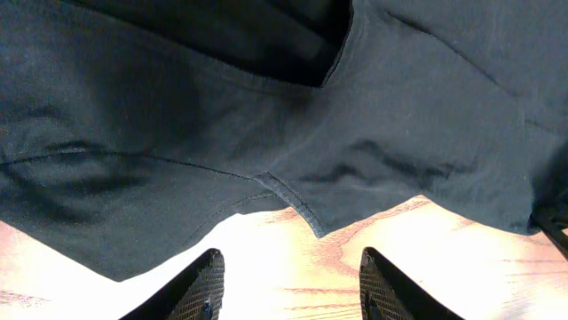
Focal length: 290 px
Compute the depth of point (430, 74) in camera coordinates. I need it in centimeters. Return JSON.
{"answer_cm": 18.5}
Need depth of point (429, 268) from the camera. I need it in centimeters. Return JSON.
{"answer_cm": 25.5}
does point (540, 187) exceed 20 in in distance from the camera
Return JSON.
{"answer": false}
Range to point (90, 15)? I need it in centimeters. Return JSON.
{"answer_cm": 11.7}
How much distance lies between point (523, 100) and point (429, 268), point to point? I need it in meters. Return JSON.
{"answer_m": 0.160}
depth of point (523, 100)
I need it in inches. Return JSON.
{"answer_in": 9.0}
